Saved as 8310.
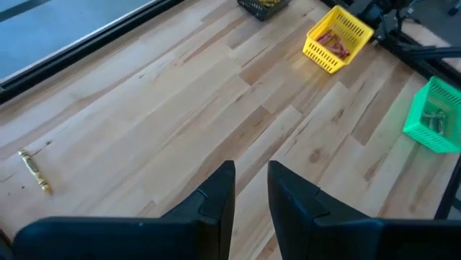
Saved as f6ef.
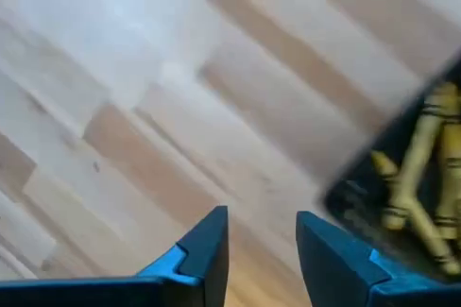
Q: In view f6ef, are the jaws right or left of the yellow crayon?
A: left
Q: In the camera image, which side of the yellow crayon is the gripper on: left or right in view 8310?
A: right
